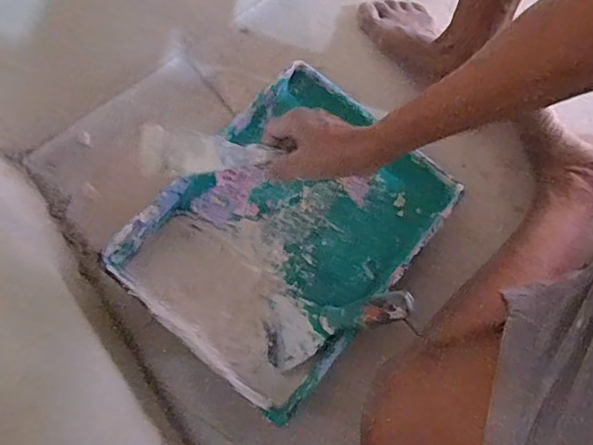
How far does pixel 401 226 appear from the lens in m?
0.610

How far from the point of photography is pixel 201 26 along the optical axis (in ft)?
2.111

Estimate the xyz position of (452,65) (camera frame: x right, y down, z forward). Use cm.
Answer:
(18.2, -18.4, 56.2)

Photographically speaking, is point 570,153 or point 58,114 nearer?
point 570,153

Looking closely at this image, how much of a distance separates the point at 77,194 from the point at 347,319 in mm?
386

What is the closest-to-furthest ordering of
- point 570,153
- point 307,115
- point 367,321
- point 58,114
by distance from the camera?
1. point 307,115
2. point 367,321
3. point 570,153
4. point 58,114

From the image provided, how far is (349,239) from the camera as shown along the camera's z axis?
60.8 cm

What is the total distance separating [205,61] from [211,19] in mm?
57

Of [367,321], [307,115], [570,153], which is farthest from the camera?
[570,153]

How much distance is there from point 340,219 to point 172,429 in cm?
30.7

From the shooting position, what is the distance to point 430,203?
61.1cm

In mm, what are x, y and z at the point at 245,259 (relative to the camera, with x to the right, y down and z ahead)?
(-62, 45, 609)

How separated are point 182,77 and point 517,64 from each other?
0.456 meters

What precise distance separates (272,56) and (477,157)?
0.311 meters

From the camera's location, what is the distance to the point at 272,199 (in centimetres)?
62.2

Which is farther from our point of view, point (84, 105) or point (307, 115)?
point (84, 105)

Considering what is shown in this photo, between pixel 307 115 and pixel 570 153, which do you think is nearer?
pixel 307 115

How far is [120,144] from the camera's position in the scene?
0.662 m

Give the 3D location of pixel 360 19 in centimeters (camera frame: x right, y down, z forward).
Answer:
(9.1, -28.5, 68.2)

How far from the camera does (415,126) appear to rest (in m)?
0.405

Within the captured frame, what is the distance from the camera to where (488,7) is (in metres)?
0.504

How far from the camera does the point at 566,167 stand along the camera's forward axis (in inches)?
22.23

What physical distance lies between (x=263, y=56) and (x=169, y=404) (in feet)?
1.516
